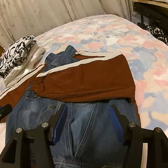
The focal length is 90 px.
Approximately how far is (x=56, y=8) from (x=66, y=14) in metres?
0.199

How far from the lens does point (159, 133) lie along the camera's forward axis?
56 millimetres

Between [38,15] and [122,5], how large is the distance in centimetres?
132.2

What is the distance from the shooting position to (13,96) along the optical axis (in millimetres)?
424

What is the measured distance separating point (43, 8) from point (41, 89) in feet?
4.741

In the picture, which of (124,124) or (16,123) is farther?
(16,123)

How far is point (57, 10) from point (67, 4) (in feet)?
0.584

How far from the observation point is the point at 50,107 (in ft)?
1.050

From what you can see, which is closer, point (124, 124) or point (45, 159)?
point (45, 159)

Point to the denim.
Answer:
(87, 124)

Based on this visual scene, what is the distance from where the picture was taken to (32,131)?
7.2cm

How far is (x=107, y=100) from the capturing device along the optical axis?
291 millimetres

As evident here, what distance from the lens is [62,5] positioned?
1.036 metres

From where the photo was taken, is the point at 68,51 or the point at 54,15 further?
the point at 54,15

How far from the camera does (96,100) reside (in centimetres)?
29.8

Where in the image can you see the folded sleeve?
(87,78)

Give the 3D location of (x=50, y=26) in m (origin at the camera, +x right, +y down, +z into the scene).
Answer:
(-0.557, -0.967, 1.294)

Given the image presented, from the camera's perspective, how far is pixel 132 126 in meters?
0.074

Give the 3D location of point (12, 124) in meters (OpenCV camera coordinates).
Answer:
(-0.309, 0.176, 0.293)
